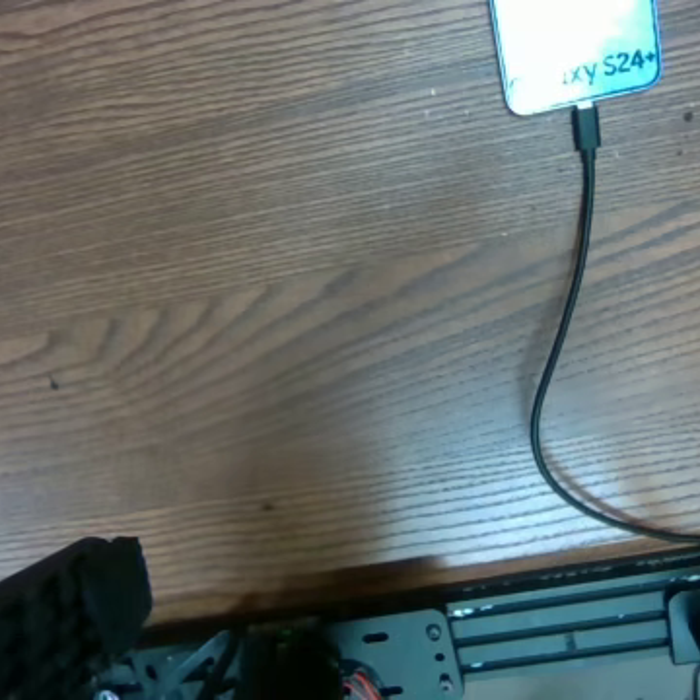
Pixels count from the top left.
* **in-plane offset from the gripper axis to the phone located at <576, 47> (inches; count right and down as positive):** 2.7, -2.8
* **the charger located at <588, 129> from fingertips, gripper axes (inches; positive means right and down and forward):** 3.0, -1.3, 10.2
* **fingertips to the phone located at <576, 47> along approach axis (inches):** 10.5
